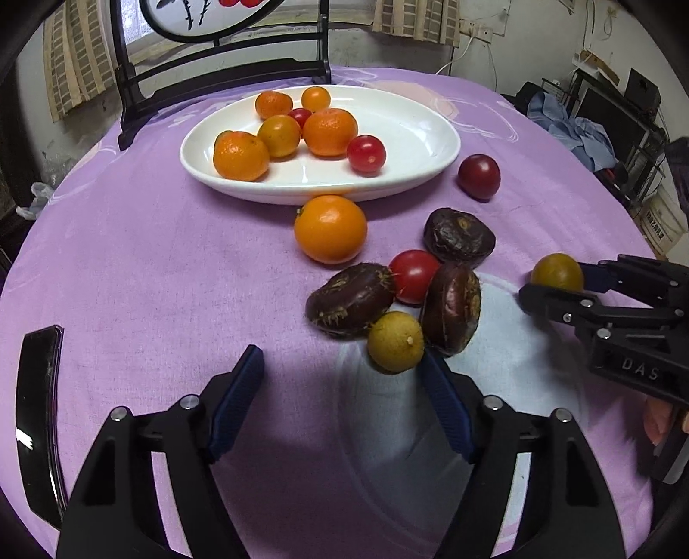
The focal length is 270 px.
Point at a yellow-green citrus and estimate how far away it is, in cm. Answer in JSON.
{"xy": [395, 342], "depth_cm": 10.4}
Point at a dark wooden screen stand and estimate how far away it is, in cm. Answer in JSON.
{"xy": [223, 73], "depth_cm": 29.8}
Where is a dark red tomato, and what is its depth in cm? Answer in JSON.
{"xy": [478, 176], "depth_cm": 18.0}
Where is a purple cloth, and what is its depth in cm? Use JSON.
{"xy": [150, 258], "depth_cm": 14.8}
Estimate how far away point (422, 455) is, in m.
0.095
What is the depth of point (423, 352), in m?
0.110
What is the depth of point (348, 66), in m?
0.787
